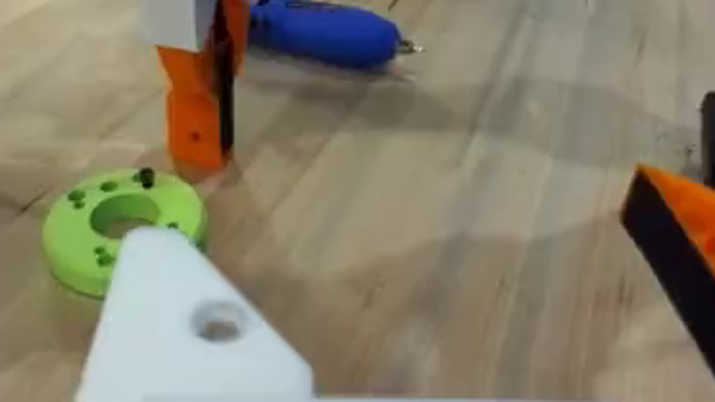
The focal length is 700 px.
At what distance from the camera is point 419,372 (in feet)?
1.142

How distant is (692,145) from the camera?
0.525 metres

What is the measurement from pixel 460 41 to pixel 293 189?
0.260m

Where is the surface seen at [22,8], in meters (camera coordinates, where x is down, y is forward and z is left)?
(-0.174, 0.605, 0.304)

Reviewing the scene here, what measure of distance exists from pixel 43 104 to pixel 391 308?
0.984 feet

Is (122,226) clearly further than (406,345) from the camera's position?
Yes

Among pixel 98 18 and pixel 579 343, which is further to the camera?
pixel 98 18

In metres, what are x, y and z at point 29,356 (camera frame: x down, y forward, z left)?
(0.074, 0.330, 0.157)

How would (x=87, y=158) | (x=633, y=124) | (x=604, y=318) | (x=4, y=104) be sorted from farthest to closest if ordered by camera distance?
(x=633, y=124) → (x=4, y=104) → (x=87, y=158) → (x=604, y=318)

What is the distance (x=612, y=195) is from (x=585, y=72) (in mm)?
165

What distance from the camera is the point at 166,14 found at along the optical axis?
13.81 inches

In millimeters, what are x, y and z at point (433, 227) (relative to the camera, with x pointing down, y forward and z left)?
(16, 429, -45)

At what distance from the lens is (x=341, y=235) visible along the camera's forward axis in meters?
0.417

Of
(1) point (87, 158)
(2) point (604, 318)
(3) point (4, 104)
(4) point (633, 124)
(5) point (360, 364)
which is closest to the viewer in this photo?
(5) point (360, 364)

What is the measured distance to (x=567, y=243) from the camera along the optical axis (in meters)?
0.430

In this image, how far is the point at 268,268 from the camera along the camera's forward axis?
0.390 metres

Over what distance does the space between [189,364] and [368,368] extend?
0.782 ft

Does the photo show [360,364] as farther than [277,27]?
No

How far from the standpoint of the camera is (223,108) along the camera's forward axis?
1.425 ft

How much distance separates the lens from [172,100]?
43.0 centimetres

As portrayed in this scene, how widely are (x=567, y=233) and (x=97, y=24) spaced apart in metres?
0.427

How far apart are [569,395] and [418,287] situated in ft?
0.299

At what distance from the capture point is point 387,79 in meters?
0.561
